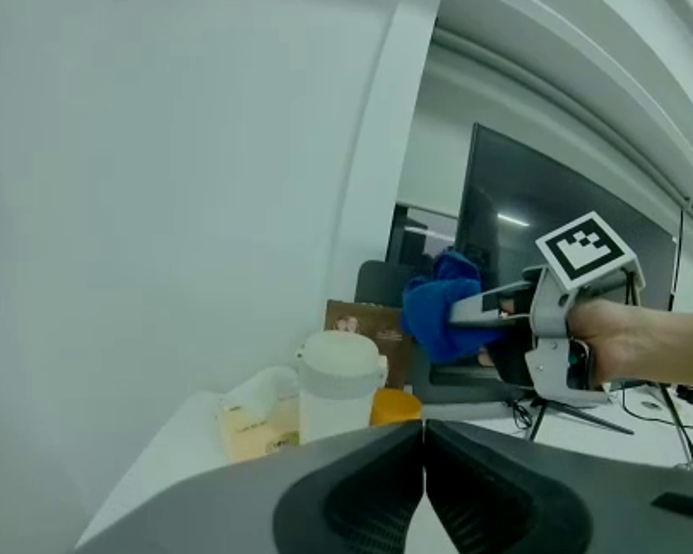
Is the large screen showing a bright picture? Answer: No, the large screen is dark.
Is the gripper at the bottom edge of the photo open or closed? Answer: It looks closed, with its two dark fingers meeting.
Please tell me the depth of the white jar at x=339, y=377 as seen from the camera. Answer: About 0.221 metres.
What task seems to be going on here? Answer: Someone seems to be using a hand-held gripper to wipe a screen with a blue cloth.
